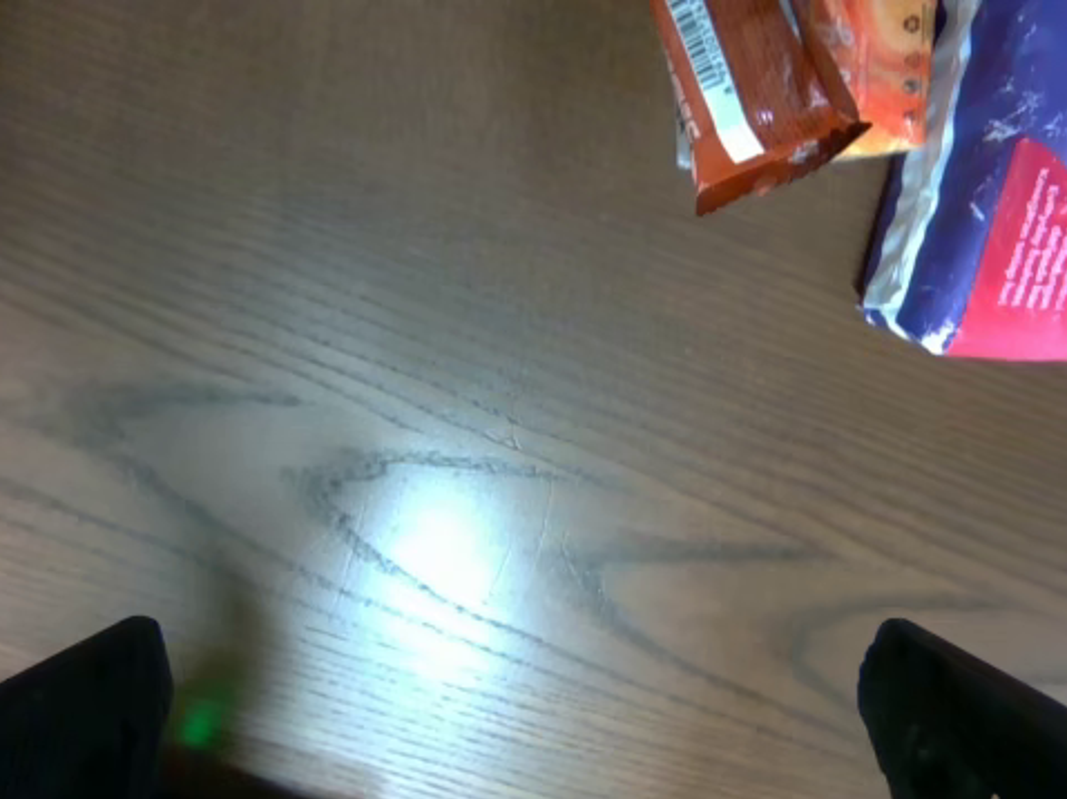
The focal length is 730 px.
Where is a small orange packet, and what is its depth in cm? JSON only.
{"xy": [771, 123], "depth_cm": 20.0}
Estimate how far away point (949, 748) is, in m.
0.08
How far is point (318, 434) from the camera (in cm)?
28.1
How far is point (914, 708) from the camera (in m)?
0.08
